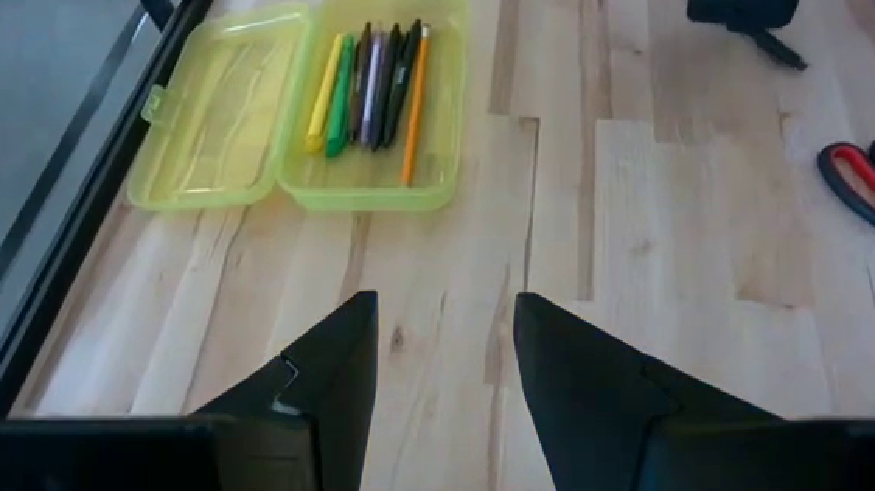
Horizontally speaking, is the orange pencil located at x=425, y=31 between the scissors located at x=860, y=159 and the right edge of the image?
no
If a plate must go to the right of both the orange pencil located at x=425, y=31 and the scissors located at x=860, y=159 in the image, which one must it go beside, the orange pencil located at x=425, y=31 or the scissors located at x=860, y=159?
the scissors
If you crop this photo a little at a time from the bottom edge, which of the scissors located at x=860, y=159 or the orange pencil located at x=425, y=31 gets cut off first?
the scissors
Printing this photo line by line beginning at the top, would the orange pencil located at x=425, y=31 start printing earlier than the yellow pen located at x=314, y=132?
yes
